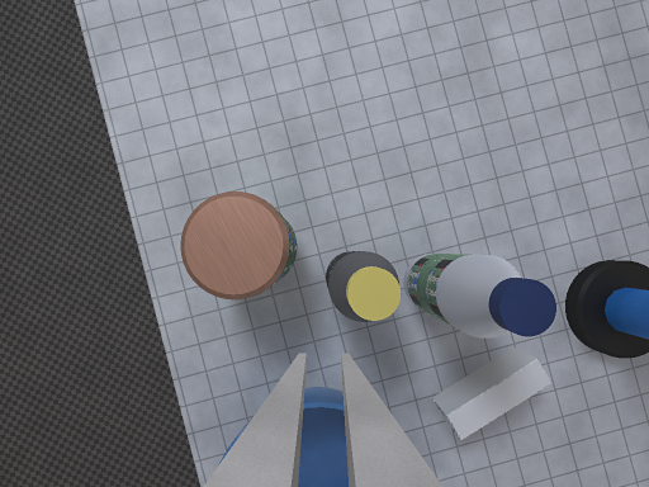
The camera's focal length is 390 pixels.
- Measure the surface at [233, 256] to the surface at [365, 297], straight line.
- 3.8 inches
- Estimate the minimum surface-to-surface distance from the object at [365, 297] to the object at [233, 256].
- 1.2 inches
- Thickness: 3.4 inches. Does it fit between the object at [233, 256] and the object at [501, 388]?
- Yes
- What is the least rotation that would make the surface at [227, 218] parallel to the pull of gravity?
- 90 degrees
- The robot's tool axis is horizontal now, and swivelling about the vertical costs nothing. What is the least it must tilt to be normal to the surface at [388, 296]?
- 90 degrees
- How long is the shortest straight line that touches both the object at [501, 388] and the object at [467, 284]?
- 2.6 inches
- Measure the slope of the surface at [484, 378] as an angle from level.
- 90 degrees
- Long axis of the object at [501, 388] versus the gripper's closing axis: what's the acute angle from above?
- 31 degrees
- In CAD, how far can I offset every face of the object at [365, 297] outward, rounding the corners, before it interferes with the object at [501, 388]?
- 4.5 inches
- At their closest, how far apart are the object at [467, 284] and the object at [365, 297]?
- 1.0 inches
